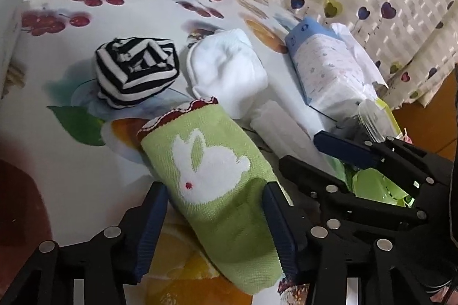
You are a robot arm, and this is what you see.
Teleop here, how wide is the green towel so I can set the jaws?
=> 54 mm
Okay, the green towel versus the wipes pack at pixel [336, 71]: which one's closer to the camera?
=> the green towel
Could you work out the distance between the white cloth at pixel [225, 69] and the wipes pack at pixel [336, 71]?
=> 140 mm
